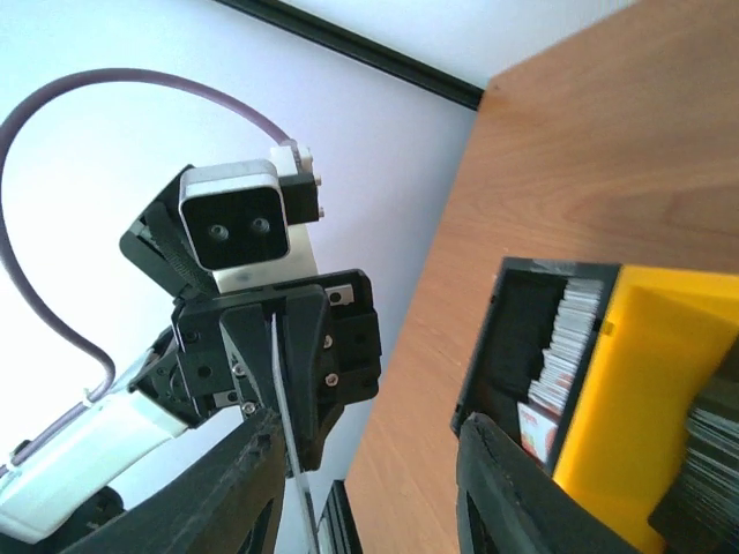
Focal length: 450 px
**Question:** please estimate depth for pixel (501, 414)
(in millimeters)
**Answer:** 355 millimetres

**Question:** how far away is pixel (670, 49) from pixel (364, 394)
(in millimeters)
**Answer:** 363 millimetres

**Question:** Which of pixel (670, 49) and pixel (364, 394) is at the greater distance from the camera?
**Answer:** Pixel (670, 49)

**Question:** Report the depth value at pixel (597, 423). (in millimeters)
**Answer:** 228 millimetres

**Question:** How far into the scene is pixel (676, 394), counting from the camera? (in millimeters)
**Answer:** 234 millimetres

**Question:** Say how far pixel (676, 394) is from pixel (501, 414). (in millimeters)
**Answer:** 142 millimetres

**Question:** Need depth of pixel (409, 476) from the camera. (in millimeters)
**Answer:** 559 millimetres

